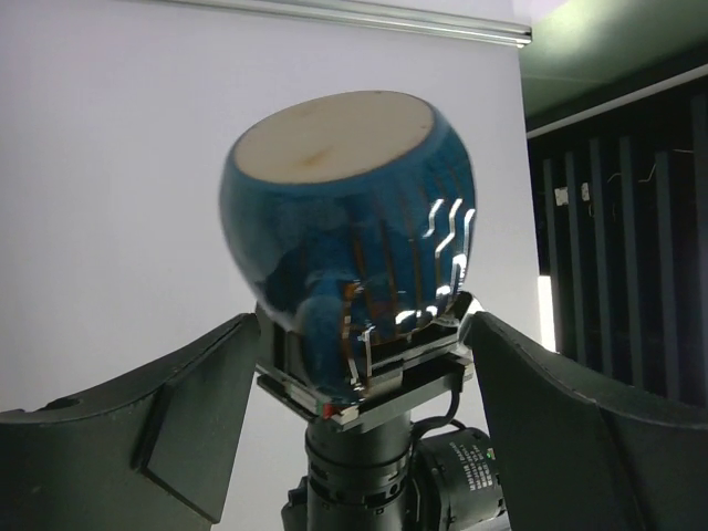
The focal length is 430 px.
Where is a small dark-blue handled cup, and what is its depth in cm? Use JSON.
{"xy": [347, 198], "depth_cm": 11.2}
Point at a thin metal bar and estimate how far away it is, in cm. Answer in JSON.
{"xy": [478, 32], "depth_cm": 85.0}
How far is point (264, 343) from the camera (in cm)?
20.5
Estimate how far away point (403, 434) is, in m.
0.225
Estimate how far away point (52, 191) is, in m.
0.604
